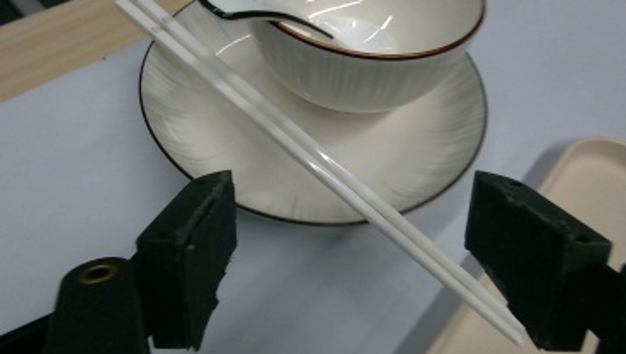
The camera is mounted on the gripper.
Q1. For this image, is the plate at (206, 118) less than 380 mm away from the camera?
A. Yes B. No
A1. A.

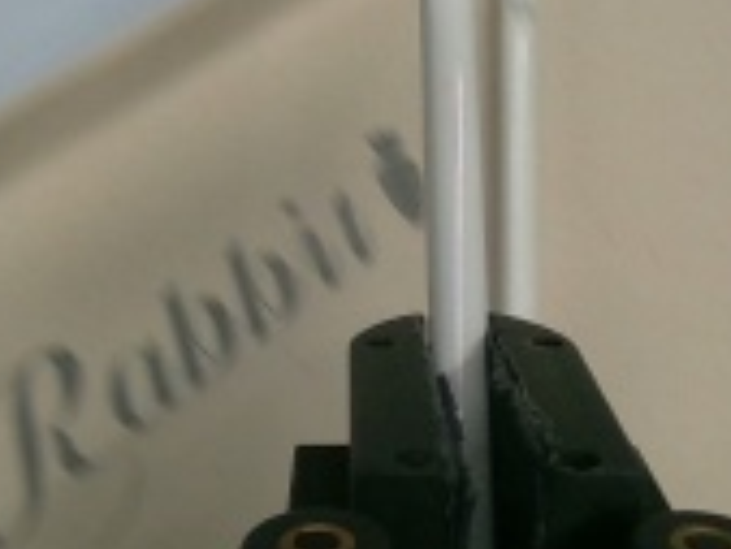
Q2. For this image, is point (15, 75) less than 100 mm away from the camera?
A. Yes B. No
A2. B.

